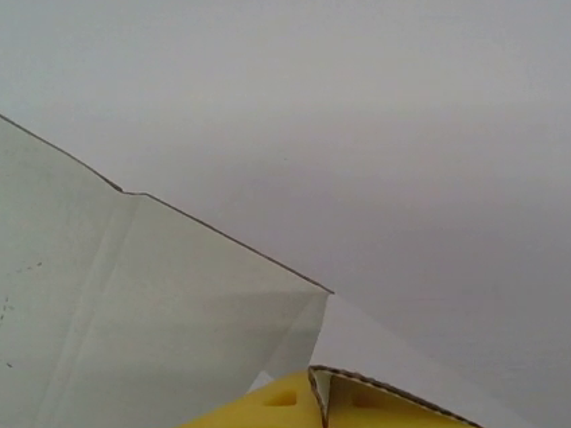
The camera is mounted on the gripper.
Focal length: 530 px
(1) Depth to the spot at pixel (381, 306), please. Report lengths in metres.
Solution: Maybe 0.254 metres.
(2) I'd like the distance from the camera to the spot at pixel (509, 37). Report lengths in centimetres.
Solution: It's 37.1 centimetres away.
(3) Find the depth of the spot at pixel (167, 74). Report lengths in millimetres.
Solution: About 342 millimetres.
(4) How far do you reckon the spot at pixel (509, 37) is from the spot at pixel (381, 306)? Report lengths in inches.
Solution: About 9.5 inches apart.
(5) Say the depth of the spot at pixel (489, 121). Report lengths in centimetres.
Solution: It's about 32.3 centimetres away.
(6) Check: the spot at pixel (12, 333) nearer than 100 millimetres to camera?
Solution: nope
